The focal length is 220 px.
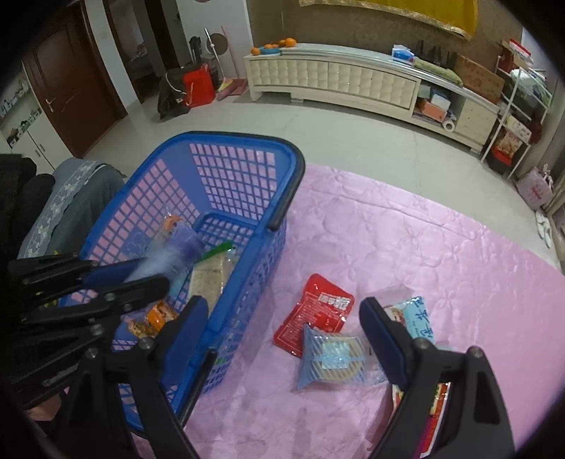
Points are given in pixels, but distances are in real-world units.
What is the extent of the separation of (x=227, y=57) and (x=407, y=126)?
1.539 meters

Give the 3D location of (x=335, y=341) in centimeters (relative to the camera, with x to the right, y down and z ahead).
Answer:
(5.0, 10.0, 19.2)

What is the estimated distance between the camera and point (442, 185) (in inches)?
33.51

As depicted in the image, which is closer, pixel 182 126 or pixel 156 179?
pixel 156 179

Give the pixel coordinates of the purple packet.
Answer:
[166,261]

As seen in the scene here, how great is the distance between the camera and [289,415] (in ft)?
0.565

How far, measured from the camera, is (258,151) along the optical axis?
0.197m

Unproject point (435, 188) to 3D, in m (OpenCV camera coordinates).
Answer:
(0.739, -0.249, 0.842)

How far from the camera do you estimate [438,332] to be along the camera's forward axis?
197 millimetres

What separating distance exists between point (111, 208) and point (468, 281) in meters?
0.453

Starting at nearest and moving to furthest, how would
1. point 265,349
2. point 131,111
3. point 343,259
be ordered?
1. point 265,349
2. point 343,259
3. point 131,111

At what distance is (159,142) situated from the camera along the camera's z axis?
1.256 meters

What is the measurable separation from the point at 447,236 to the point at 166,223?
38.0cm

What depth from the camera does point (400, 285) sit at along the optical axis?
0.233m

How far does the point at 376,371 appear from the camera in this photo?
0.187 m

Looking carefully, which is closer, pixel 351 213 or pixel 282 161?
pixel 282 161

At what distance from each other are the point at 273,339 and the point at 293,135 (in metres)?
1.106

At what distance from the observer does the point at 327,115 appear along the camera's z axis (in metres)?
1.166
